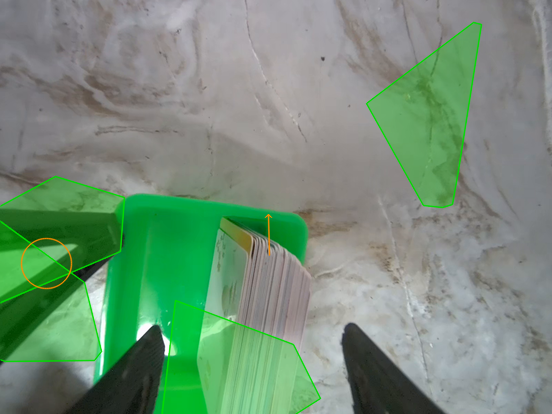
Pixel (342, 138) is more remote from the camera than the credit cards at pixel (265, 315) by 6.0 cm.
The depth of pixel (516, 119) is 18.6 cm.
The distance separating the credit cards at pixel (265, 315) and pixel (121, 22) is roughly 19.1 cm.
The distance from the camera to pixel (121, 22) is 14.3 cm.
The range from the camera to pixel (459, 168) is 18.2 cm.
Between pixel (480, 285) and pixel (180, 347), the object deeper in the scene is pixel (480, 285).
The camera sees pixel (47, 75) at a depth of 13.8 cm.
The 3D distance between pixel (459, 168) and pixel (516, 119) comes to 5.3 cm.
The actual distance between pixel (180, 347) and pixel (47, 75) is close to 18.8 cm.
